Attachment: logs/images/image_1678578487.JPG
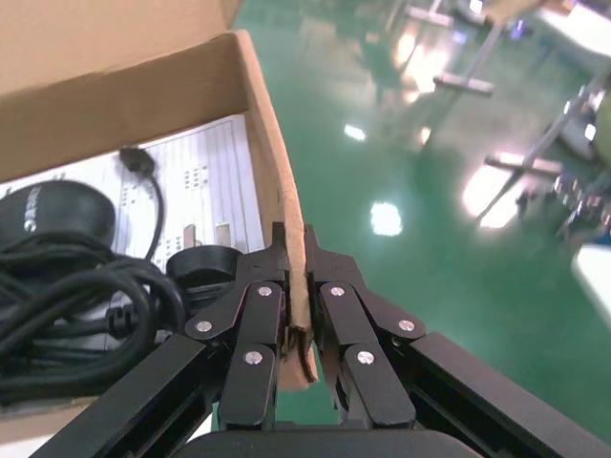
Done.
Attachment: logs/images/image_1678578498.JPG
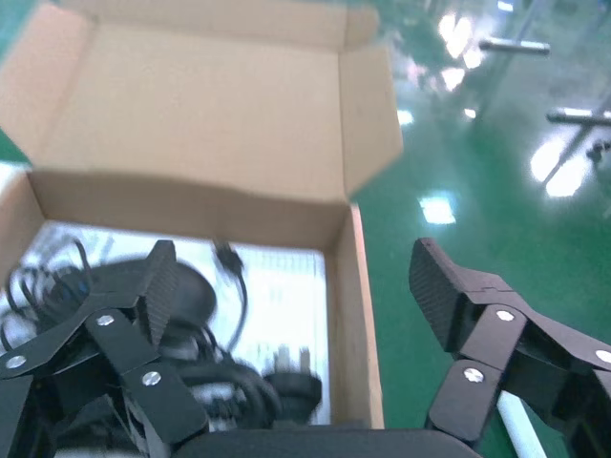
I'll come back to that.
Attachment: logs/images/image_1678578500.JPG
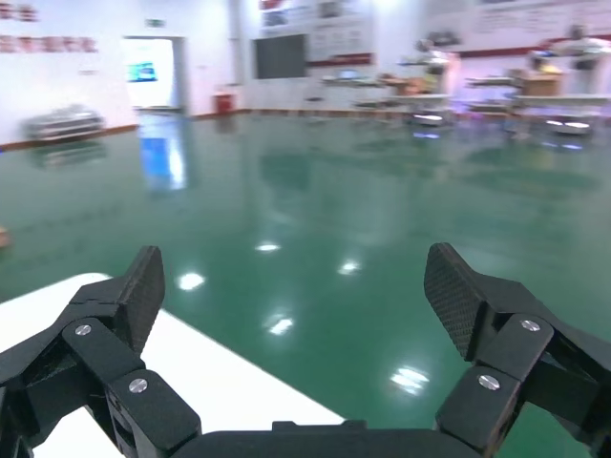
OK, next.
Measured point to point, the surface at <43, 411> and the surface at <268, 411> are 526 mm apart.
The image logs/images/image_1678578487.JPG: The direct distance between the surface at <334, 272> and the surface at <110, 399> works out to 70 mm.
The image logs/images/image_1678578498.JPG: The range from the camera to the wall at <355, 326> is 268 mm.
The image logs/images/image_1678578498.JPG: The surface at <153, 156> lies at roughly 306 mm from the camera.
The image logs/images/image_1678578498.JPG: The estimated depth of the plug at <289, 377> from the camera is 262 mm.
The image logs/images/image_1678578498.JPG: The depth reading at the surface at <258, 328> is 303 mm.
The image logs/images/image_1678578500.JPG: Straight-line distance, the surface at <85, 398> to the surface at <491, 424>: 89 mm.
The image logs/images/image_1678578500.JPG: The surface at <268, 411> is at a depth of 570 mm.
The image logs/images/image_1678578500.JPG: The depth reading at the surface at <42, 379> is 87 mm.
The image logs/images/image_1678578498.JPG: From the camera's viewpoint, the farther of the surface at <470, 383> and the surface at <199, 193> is the surface at <199, 193>.
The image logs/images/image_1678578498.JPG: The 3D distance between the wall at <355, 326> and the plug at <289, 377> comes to 53 mm.
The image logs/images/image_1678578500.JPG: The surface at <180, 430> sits 70 mm from the camera.
